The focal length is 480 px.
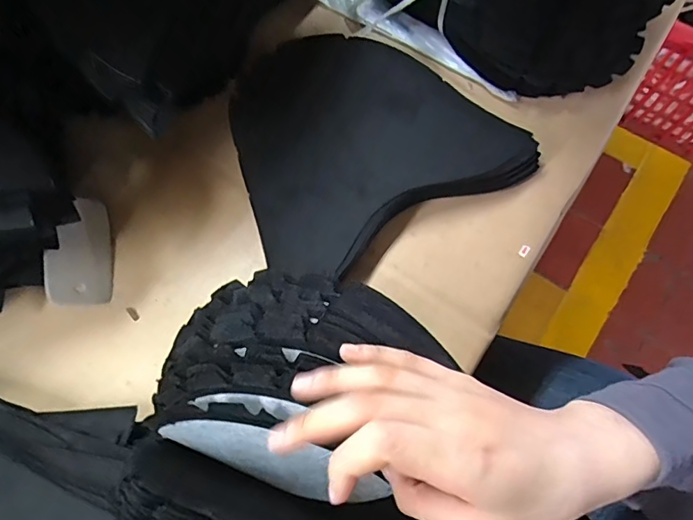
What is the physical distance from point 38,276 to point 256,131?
22.7 cm

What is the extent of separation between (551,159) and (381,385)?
31.8 cm

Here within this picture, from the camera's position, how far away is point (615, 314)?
1173 millimetres

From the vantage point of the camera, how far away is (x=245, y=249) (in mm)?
440

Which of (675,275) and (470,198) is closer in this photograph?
(470,198)

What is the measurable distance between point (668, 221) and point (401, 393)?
1.259 m

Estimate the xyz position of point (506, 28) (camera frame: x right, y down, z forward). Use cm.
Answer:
(13.8, -20.1, 41.4)

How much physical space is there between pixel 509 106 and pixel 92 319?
44.0 centimetres

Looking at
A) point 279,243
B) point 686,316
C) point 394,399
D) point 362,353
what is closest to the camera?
point 394,399

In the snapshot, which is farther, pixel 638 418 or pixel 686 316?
pixel 686 316

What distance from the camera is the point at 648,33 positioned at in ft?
1.442

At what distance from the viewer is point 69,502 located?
0.345 metres

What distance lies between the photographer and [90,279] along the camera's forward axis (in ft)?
1.410

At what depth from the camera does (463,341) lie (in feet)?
1.340

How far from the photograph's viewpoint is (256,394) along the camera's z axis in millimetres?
262

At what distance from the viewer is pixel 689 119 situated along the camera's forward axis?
0.679 metres

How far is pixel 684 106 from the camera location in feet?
2.181

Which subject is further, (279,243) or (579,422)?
(279,243)

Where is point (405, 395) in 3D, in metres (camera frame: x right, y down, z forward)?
(0.029, 0.066, 0.233)

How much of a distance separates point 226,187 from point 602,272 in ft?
3.446

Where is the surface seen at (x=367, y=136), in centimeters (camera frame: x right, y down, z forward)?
(1.9, -11.2, 43.4)

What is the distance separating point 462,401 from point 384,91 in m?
0.303

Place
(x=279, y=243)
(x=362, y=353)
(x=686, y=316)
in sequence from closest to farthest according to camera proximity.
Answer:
(x=362, y=353) < (x=279, y=243) < (x=686, y=316)
